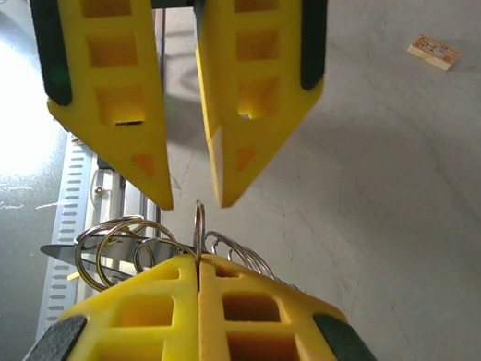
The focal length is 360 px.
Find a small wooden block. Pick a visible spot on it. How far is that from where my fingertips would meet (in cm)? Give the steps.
Where the fingertips would meet: at (198, 277), depth ≈ 9.3 cm
Small wooden block: at (431, 51), depth ≈ 51.7 cm
Ahead = object depth − fingertip depth = 51.7 − 9.3 = 42.4 cm
Right of the fingertips ≈ 34.3 cm
Down from the fingertips ≈ -16.4 cm
Straight-line distance = √(ahead² + right² + down²) = √(42.4² + 34.3² + (-16.4)²) = 56.9 cm
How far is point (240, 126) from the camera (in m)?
0.09
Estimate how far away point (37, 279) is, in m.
0.43
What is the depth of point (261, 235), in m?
0.43
